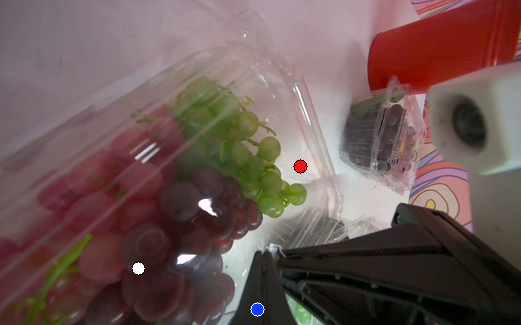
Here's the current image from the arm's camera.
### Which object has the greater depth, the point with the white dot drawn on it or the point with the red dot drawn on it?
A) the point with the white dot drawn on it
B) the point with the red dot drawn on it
B) the point with the red dot drawn on it

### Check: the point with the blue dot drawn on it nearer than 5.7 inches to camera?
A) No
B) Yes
B) Yes

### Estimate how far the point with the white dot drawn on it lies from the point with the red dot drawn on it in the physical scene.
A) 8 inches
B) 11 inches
A) 8 inches

